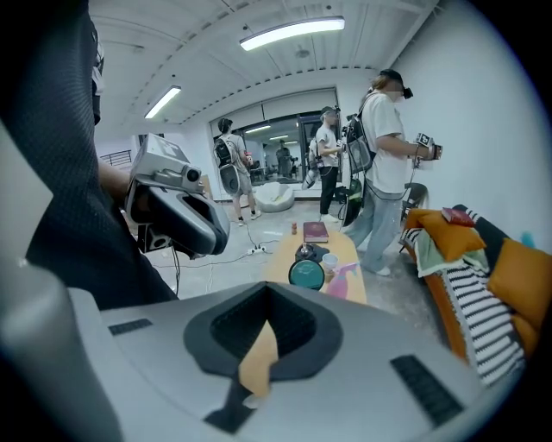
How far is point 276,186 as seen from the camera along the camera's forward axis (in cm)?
302.0

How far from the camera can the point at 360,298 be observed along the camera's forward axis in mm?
438

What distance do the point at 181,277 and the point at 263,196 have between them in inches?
86.42

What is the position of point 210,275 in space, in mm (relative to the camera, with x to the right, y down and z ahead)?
(-648, 596, 1271)

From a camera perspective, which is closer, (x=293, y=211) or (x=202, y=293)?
(x=202, y=293)

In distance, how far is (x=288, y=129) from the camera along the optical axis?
278.2 centimetres

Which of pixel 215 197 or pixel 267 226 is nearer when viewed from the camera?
pixel 267 226

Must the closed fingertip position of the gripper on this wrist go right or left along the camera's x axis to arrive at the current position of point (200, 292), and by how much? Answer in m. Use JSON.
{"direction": "left", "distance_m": 0.674}

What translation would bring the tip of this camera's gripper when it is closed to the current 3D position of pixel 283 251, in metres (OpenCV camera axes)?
(0.085, 0.146, 0.709)

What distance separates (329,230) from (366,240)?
3.131 ft

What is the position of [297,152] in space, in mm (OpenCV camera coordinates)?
(675, -1710, 3007)

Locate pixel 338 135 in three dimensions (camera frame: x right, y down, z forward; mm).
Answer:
(1496, -1897, 2392)

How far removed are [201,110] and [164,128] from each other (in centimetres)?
123.0

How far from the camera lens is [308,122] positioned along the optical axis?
98.81 inches

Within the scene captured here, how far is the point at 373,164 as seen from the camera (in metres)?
0.698

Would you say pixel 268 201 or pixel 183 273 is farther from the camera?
pixel 268 201

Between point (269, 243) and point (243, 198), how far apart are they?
1.841 m

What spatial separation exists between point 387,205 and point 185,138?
5154mm

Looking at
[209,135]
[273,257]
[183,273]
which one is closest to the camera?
[273,257]

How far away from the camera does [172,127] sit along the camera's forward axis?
289.4cm

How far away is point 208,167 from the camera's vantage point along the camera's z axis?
3625mm

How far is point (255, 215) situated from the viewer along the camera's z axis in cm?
254.2

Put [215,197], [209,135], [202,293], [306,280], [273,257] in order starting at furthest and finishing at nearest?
1. [215,197]
2. [209,135]
3. [202,293]
4. [273,257]
5. [306,280]

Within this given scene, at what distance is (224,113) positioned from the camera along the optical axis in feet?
8.984

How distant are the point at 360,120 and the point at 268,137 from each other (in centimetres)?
287.1

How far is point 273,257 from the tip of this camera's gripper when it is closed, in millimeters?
695

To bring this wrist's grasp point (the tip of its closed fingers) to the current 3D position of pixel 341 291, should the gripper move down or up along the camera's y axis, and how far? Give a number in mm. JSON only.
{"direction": "down", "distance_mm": 203}
